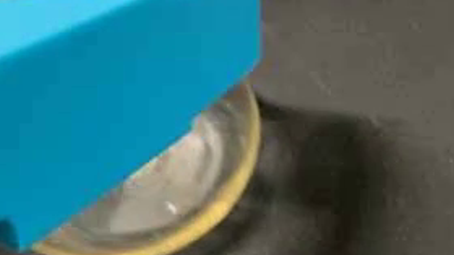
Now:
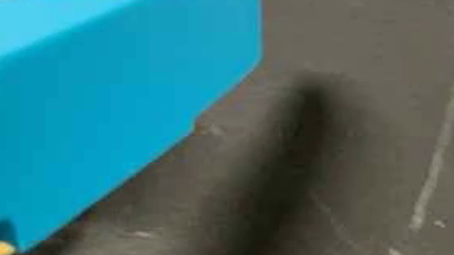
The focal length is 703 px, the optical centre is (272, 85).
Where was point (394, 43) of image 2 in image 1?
out of view
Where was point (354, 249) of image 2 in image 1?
out of view
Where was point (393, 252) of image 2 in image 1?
out of view
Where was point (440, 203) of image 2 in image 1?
out of view
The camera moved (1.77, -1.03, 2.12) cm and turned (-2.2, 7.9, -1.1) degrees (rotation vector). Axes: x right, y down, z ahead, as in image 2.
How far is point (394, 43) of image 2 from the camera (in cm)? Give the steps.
In image 1: out of view, so can't triangulate
Depth by eye ~ 22.9 cm
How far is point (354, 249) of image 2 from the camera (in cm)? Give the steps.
In image 1: out of view, so can't triangulate
Depth by eye ~ 18.0 cm
